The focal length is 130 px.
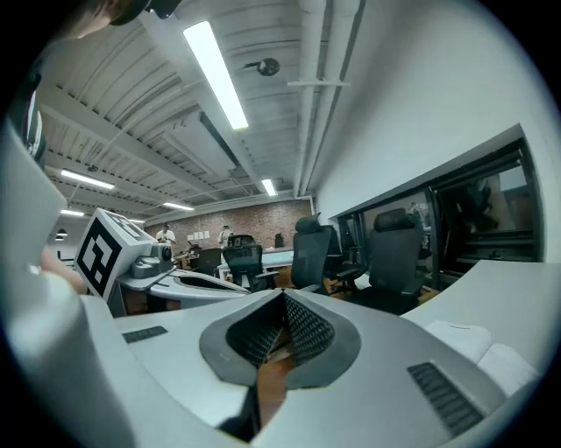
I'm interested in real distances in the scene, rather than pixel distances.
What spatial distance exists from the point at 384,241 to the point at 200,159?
2.97 metres

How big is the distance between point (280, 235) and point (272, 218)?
2.153ft

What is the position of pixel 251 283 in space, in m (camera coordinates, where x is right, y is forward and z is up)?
(-0.397, 1.533, -0.733)

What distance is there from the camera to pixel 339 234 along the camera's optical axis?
3188 mm

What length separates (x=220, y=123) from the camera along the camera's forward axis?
141.5cm

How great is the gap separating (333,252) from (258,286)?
49.72 inches

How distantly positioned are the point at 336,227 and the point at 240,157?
271.0 cm

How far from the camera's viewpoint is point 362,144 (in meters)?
1.38

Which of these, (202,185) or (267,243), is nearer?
(202,185)

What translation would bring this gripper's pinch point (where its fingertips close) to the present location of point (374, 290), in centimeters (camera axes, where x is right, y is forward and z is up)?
(83.8, 88.3, -54.9)

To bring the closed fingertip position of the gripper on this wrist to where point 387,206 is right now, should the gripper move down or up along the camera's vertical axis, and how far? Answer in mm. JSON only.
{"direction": "up", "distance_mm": 295}

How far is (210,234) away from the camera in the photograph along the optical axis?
419.7cm

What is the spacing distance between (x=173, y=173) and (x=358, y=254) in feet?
13.33

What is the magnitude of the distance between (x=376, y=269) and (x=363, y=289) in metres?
0.23

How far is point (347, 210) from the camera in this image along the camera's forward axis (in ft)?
7.24

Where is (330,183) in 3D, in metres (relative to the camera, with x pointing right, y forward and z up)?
(1.060, 2.835, 0.924)

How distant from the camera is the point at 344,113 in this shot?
57.83 inches

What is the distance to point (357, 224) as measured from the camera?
2374 millimetres

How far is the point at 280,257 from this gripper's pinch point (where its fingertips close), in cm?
172.6

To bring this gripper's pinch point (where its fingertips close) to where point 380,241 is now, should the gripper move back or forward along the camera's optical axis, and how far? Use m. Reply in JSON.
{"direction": "forward", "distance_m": 0.938}

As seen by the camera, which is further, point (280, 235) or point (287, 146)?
point (280, 235)

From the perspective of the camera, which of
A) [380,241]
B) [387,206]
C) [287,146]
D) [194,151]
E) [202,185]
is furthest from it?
[202,185]

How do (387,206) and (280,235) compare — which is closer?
(387,206)

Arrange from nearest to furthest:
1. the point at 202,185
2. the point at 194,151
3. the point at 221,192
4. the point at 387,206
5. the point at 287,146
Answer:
the point at 387,206, the point at 194,151, the point at 287,146, the point at 202,185, the point at 221,192

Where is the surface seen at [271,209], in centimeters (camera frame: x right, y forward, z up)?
(-39.7, 438.2, 48.3)

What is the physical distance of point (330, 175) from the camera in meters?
2.75

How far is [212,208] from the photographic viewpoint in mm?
4113
